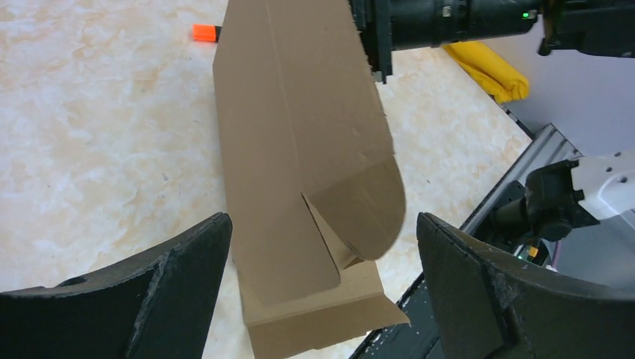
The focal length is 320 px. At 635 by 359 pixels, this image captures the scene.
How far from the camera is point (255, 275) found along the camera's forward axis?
303 mm

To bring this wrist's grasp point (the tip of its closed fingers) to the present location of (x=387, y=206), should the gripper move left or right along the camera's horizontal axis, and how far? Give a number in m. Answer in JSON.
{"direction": "right", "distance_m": 0.033}

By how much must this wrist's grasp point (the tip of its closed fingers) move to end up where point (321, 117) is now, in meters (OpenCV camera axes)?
(-0.001, -0.054, 0.033)

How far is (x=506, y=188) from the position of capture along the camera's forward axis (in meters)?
0.56

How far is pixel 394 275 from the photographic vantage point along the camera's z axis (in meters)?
0.44

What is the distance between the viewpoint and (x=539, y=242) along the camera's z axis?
1.765 feet

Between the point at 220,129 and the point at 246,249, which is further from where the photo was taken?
the point at 220,129

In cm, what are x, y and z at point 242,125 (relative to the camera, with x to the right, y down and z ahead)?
(-7.4, -5.0, 30.0)

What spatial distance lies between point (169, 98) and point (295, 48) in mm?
311

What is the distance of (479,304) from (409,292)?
0.38 meters

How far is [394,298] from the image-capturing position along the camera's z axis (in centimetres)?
42.7

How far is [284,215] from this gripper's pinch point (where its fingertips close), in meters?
0.07

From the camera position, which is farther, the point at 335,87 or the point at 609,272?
the point at 609,272

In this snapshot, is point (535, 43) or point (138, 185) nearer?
point (138, 185)

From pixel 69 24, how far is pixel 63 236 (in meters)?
0.30

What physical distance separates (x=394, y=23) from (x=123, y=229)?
35.0cm

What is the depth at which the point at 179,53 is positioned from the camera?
478 mm

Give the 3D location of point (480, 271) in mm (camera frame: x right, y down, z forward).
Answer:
(44, 25, 89)

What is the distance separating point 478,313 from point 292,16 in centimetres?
19.7

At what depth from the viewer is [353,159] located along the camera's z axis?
0.17 meters

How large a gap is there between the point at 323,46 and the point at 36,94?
408 mm

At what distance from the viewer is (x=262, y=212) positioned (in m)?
0.26

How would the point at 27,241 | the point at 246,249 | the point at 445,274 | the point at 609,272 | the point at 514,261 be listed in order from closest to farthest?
the point at 514,261 < the point at 445,274 < the point at 246,249 < the point at 27,241 < the point at 609,272

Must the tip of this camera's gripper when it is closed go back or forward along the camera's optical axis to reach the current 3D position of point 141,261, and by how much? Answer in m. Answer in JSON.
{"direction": "back", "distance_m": 0.059}

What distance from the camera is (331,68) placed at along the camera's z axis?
0.18 meters

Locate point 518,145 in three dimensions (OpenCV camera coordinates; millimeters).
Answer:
(384, -67, 630)

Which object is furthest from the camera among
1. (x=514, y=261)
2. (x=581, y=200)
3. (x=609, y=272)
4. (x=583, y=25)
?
(x=609, y=272)
